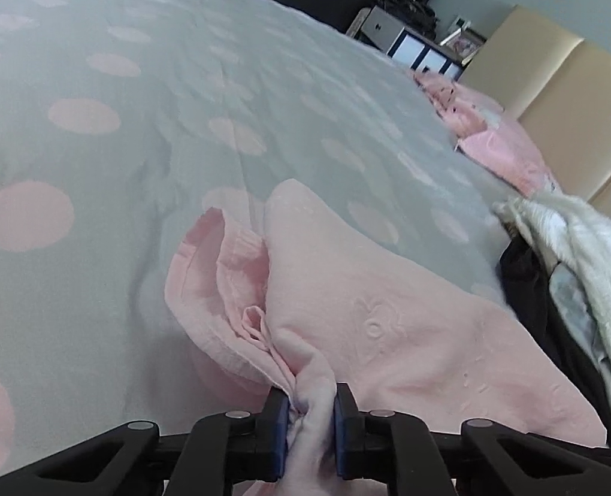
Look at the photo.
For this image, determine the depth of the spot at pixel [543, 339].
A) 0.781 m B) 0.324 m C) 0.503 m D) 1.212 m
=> C)
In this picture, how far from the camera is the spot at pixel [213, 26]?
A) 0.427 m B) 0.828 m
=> B)
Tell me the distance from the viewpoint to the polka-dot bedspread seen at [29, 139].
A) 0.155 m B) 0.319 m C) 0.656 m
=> B)
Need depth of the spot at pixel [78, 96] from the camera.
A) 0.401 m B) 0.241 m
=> A)
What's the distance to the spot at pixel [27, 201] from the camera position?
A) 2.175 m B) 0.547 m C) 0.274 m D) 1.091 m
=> C)
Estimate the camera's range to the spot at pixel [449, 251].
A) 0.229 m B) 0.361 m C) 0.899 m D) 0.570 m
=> D)
